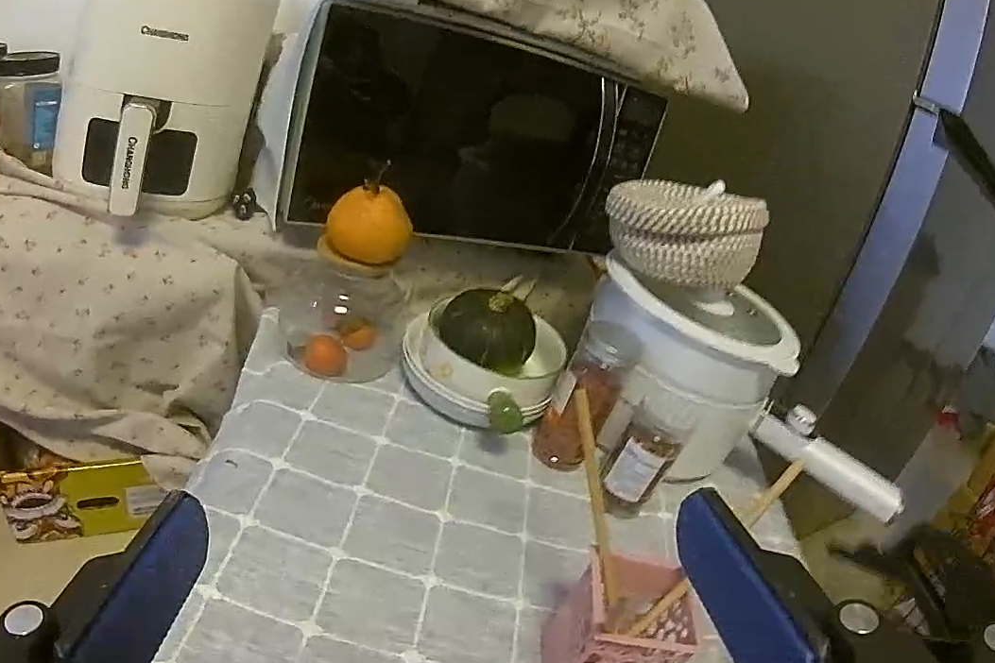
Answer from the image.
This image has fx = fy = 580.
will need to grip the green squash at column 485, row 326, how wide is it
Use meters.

0.10

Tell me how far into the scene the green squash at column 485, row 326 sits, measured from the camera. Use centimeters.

58

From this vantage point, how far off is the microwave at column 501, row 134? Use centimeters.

63

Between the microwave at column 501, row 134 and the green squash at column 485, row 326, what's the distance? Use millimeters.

225

